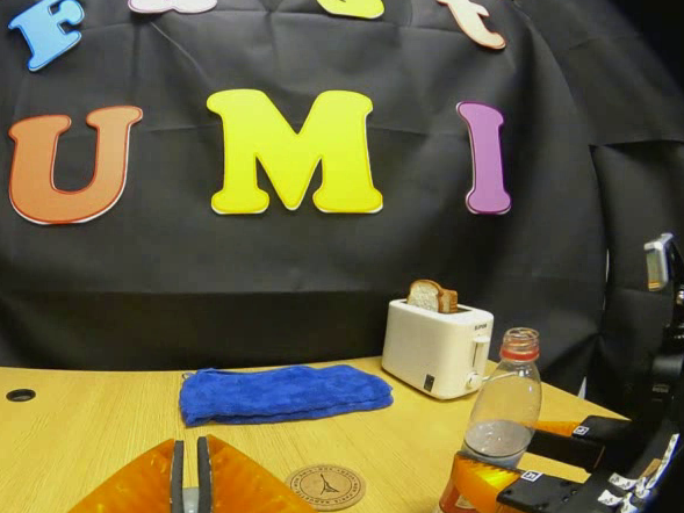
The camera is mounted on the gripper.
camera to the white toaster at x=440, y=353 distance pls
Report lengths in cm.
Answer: Around 57.5 centimetres
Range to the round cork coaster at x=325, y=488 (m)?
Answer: Around 0.322 metres
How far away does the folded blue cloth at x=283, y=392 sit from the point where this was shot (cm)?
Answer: Around 52.2 centimetres
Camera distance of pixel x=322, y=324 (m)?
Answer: Around 0.712 metres
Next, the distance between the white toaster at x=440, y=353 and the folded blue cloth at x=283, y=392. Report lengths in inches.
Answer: Around 10.3 inches
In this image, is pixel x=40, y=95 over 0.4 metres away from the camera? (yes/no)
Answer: Yes
